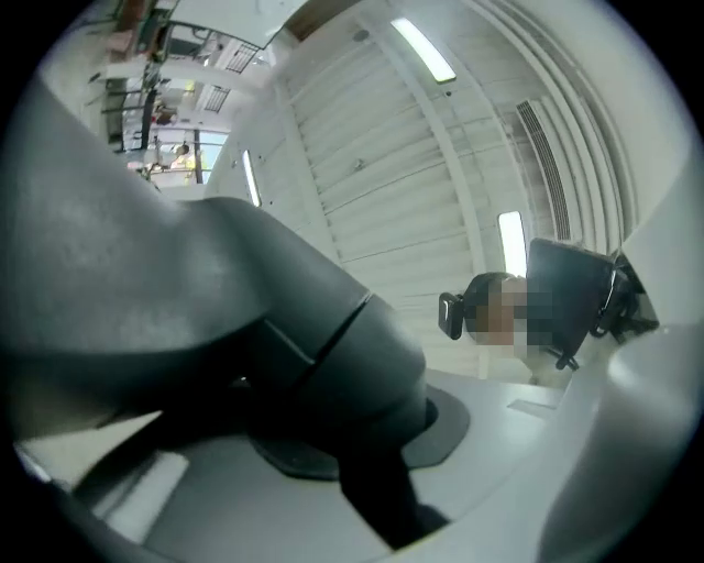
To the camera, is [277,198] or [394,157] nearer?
[394,157]

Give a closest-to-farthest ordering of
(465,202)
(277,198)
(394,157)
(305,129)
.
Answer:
(465,202)
(394,157)
(305,129)
(277,198)

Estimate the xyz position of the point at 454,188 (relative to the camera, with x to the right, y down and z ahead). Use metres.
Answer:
(0.966, -0.840, 1.276)

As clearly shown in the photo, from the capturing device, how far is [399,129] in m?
1.310

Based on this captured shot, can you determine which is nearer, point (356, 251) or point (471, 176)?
point (471, 176)

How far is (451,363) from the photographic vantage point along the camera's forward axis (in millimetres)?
1846

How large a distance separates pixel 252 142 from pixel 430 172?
3389mm

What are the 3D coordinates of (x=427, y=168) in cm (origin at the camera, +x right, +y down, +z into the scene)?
(73.7, -105.9, 133.5)

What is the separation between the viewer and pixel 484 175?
107.9 centimetres

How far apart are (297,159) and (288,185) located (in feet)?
1.568

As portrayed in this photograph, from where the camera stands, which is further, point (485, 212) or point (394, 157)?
point (394, 157)

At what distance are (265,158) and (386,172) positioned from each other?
232.3 cm

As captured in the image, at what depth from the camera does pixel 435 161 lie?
1.272m

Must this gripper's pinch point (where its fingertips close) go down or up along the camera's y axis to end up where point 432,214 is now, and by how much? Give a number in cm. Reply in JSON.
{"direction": "up", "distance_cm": 68.3}

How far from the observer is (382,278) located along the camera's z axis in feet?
6.559

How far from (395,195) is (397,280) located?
0.953 metres

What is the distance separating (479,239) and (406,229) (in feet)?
2.344

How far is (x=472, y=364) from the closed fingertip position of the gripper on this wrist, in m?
2.423

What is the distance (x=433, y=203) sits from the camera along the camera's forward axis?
1.429m

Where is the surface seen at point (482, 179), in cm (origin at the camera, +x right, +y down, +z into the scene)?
(116.3, -87.8, 110.4)

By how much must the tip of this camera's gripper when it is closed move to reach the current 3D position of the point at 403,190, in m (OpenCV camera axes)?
(0.529, -0.955, 1.422)

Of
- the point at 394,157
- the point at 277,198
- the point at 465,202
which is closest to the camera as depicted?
the point at 465,202

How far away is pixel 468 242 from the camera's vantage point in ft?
4.513

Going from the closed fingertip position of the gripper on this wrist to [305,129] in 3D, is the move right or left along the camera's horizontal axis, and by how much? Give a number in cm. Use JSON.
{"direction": "left", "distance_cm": 65.5}

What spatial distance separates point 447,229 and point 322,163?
67.91 inches

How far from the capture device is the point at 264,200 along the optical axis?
8.965ft

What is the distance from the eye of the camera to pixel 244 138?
2.541 metres
